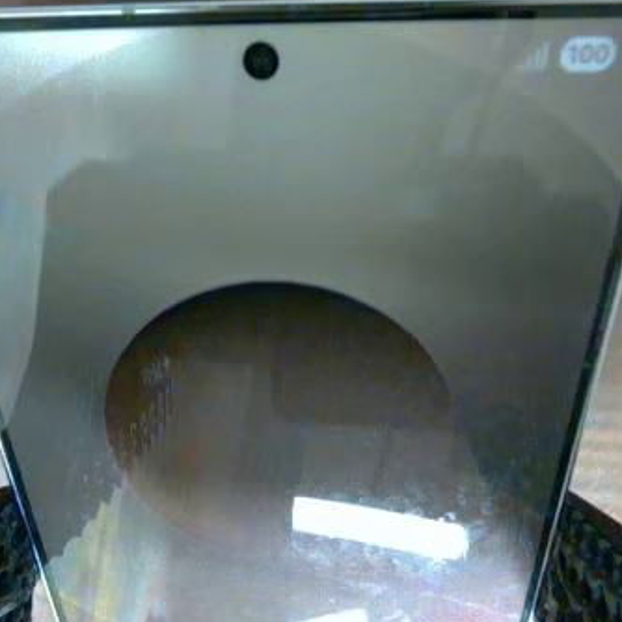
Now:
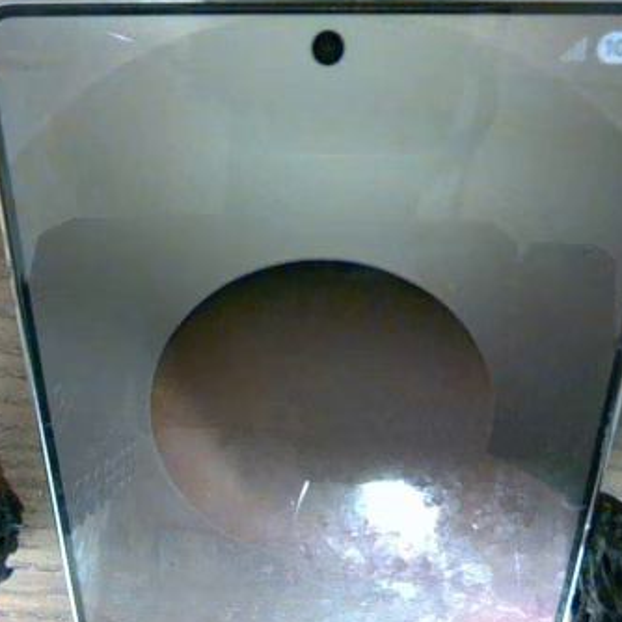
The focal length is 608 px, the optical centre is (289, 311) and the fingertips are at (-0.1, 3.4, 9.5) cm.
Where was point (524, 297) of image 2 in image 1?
[483, 317]
